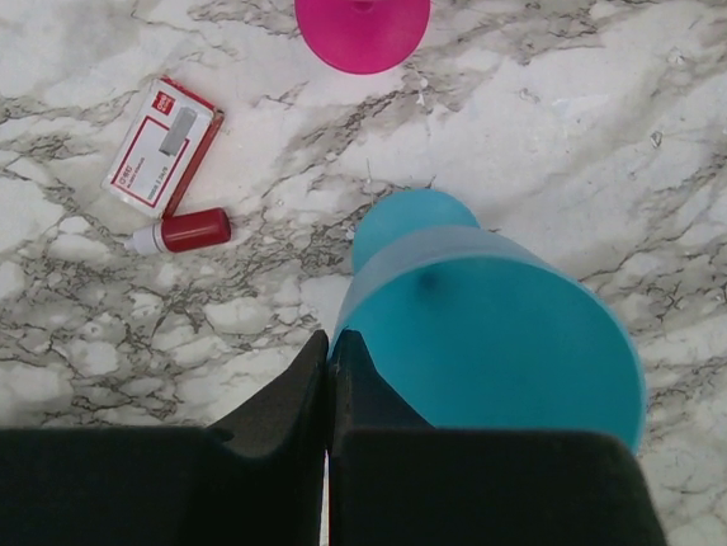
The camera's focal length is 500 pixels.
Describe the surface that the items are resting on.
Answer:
They are on a white surface with a grey and brown marble pattern.
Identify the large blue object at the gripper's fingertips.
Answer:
It is a blue goblet-style cup with a round base.
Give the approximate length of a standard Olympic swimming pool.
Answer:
50 metres
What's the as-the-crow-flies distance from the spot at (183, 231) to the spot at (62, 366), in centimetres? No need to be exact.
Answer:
12
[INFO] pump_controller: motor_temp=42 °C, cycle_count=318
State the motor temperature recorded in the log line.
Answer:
42 °C
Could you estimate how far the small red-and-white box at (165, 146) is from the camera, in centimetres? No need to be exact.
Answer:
27
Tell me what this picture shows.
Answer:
A dark gripper is at the rim of a blue goblet on a marble-patterned surface, with a small box, a little red bottle with a white tip and part of a bright pink object nearby.
